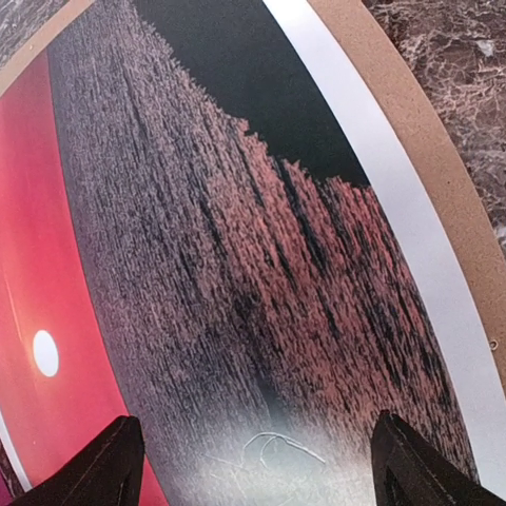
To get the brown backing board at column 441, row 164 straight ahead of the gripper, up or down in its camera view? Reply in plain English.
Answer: Go up to aim at the brown backing board.
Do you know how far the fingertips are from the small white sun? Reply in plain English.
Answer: Roughly 145 millimeters.
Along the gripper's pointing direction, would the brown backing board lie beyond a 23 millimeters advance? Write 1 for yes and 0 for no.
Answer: 1
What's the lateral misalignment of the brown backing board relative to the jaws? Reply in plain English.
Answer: 63 millimeters to the right, more or less.
